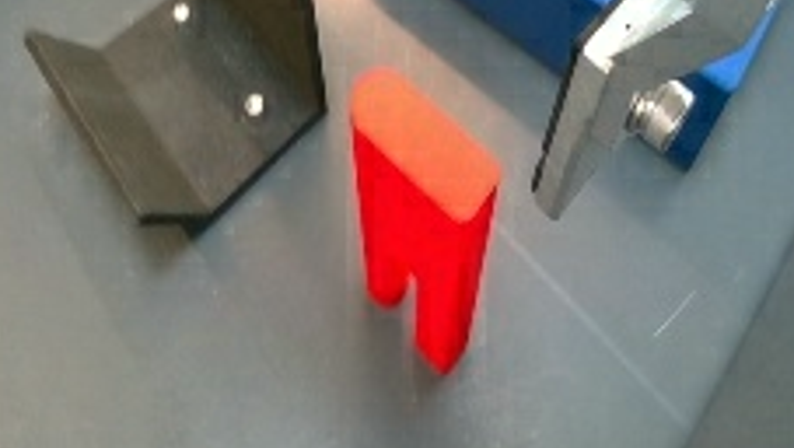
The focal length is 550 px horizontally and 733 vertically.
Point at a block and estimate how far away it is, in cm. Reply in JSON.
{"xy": [424, 187], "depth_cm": 16.6}
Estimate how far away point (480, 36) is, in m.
0.332
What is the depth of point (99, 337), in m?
0.252
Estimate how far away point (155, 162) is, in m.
0.275
